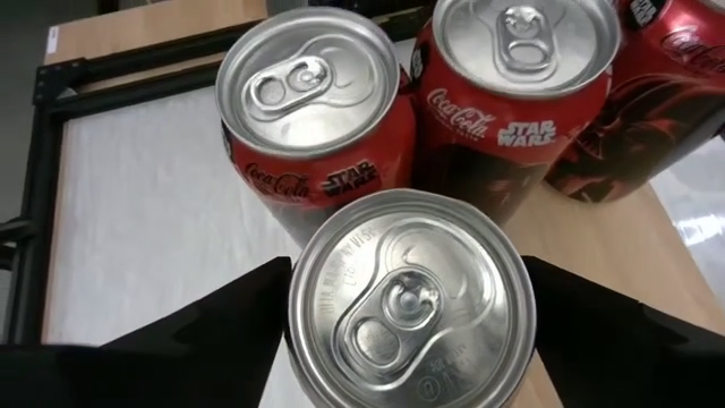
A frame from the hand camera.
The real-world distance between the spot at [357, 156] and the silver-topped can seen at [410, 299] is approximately 1.7 in.
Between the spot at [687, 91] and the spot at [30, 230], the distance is 21.1 in.
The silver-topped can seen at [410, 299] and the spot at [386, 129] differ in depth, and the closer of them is the silver-topped can seen at [410, 299].
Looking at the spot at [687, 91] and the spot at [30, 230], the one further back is the spot at [30, 230].
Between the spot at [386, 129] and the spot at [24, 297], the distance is 17.4 in.
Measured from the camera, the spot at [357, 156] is 4.0 in away.
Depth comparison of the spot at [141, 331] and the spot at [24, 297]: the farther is the spot at [24, 297].
